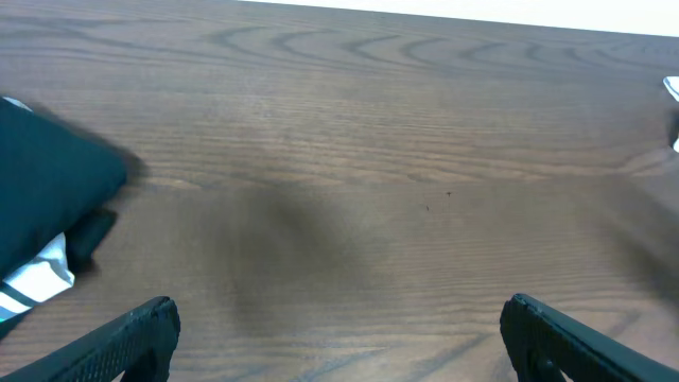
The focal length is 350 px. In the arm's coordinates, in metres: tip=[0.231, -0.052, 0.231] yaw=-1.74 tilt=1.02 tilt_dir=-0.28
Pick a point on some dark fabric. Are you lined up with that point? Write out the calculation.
Dark fabric: at (62, 173)
Spot straight below the gripper: (288, 373)
Error right in the image ≈ -0.198 m
Error up in the image ≈ 0.133 m
Image right, in the arm's axes = (cos(yaw), sin(yaw)) = (cos(-1.74), sin(-1.74)) = (-0.168, -0.986)
Image up, in the arm's axes = (-sin(yaw), cos(yaw)) = (0.986, -0.168)
Move = error right × image right + error up × image up = -0.198 × (-0.168, -0.986) + 0.133 × (0.986, -0.168) = (0.164, 0.173) m
New position = tip + move = (0.231, -0.052) + (0.164, 0.173) = (0.395, 0.121) m
Distance to move = √(0.164² + 0.173²) = 0.238 m
Lined up (within 0.02 m)? 0.238 ≥ 0.02, so no
